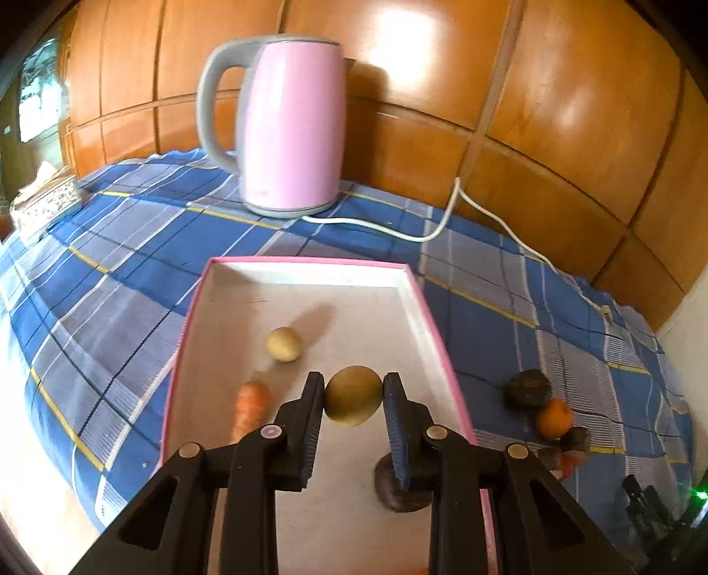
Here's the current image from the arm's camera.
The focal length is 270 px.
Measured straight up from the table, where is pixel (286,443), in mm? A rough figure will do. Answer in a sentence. It's 107 mm up.
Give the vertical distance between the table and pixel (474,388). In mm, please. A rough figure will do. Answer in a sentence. Its height is 0 mm.
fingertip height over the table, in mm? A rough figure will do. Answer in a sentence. I'd estimate 69 mm.
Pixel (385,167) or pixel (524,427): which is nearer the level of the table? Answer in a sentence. It's pixel (524,427).
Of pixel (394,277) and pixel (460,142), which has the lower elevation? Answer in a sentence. Pixel (394,277) is lower.
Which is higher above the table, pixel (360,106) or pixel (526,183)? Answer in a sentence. Pixel (360,106) is higher.
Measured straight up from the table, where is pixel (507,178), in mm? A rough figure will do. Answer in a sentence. It's 102 mm up.
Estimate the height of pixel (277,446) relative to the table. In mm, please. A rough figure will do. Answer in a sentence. It's 108 mm up.
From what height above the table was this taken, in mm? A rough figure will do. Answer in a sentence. It's 189 mm up.
